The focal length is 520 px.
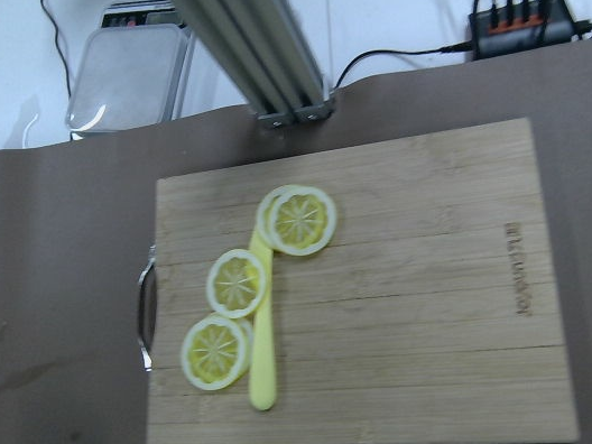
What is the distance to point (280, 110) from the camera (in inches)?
18.04

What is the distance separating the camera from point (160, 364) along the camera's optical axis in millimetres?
444

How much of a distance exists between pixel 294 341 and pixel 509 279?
17.1 cm

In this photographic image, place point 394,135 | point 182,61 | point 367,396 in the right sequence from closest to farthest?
point 367,396 → point 394,135 → point 182,61

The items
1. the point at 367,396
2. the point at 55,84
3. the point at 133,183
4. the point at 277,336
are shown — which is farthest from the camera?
the point at 55,84

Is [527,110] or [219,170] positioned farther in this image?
[219,170]

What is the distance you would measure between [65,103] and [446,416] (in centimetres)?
62.8

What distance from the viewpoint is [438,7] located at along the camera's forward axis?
0.586 m

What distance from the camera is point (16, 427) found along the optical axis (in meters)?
0.491

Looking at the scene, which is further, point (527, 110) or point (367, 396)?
point (527, 110)

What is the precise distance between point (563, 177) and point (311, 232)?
0.202m

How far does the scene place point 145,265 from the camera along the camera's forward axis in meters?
0.493

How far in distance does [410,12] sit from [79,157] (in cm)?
40.0

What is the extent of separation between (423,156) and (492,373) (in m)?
0.175

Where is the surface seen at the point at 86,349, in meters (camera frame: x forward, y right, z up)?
(0.490, -0.196, -0.120)

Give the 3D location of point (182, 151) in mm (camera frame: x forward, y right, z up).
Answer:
(513, -111, 68)

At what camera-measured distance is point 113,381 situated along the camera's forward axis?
472mm

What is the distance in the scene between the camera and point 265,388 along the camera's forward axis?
403 millimetres

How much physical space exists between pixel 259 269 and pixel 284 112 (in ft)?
0.464

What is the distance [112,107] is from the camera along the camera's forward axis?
645mm

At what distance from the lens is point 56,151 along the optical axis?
564 millimetres

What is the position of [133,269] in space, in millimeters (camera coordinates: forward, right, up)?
(496, -154, -45)

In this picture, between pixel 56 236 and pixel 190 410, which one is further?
pixel 56 236
